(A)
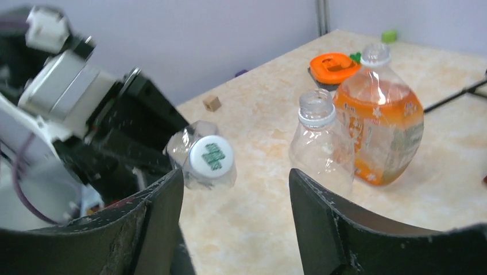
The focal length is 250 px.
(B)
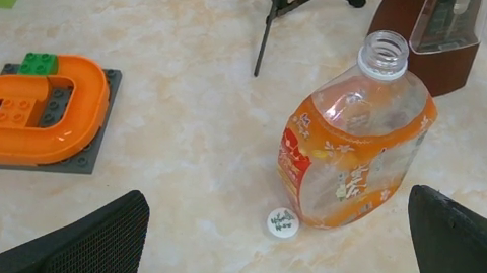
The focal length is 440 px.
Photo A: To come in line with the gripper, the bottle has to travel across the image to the left.
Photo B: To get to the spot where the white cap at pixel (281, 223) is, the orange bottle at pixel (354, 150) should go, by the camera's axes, 0.048 m left, 0.068 m down and 0.105 m forward.
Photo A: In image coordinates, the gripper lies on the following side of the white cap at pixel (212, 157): right.
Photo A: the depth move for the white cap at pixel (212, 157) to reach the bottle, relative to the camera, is farther
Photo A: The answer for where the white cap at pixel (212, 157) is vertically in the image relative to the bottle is down.
